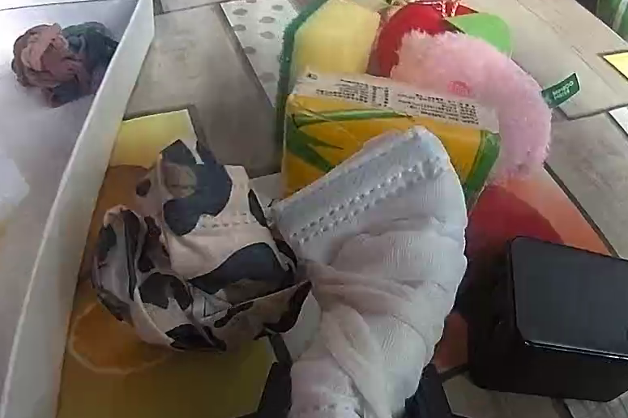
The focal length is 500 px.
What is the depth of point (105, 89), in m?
0.168
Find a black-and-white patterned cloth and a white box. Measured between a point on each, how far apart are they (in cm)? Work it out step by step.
Black-and-white patterned cloth: pixel (194, 265), depth ≈ 11.8 cm
White box: pixel (73, 184), depth ≈ 14.4 cm
Offset across the image ≈ 5.8 cm
Depth offset = 14.4 − 11.8 = 2.6 cm
Distance = √(offset across the image² + depth offset²) = √(5.8² + 2.6²) = 6.4 cm
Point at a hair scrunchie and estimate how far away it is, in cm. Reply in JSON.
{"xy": [60, 58], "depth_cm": 18.7}
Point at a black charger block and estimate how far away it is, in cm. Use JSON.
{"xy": [575, 315], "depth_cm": 14.2}
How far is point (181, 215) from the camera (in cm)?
11.8
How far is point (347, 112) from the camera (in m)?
0.155
